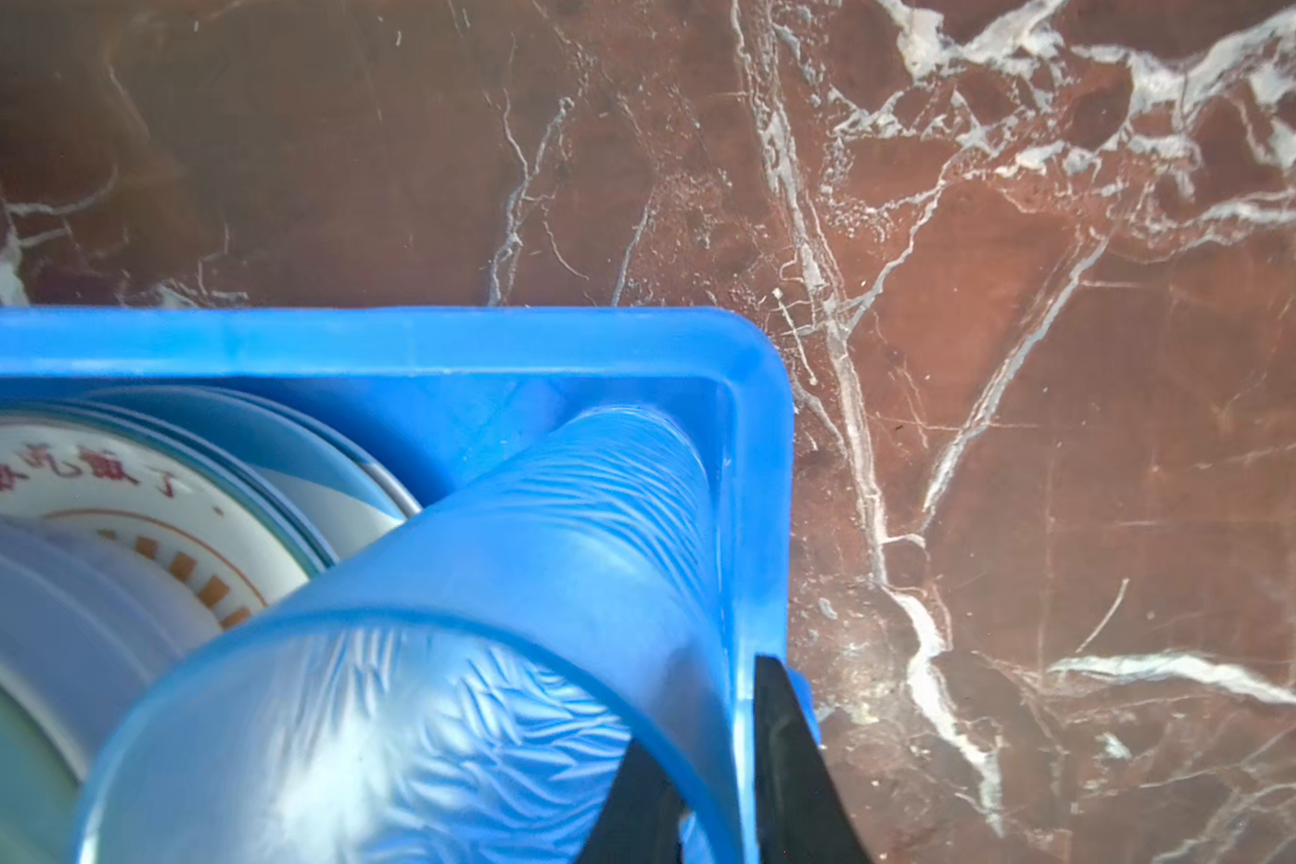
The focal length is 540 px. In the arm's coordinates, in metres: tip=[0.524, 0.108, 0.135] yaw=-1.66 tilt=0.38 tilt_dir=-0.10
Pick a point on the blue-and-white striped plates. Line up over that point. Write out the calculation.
Blue-and-white striped plates: at (300, 455)
Where the gripper would land: (712, 683)
Offset right in the picture ≈ -0.139 m
Offset up in the picture ≈ 0.019 m
Picture right, in the arm's axes = (cos(yaw), sin(yaw)) = (cos(-1.66), sin(-1.66)) = (-0.089, -0.996)
Picture up, in the arm's axes = (-sin(yaw), cos(yaw)) = (0.996, -0.089)
Move = offset right * picture right + offset up * picture up = -0.139 * (-0.089, -0.996) + 0.019 * (0.996, -0.089) = (0.031, 0.137) m
Target = tip + move = (0.524, 0.108) + (0.031, 0.137) = (0.555, 0.245) m
Length of the move = sqrt(0.031^2 + 0.137^2) = 0.140 m
Already lined up (within 0.02 m)? 0.140 >= 0.02, so no
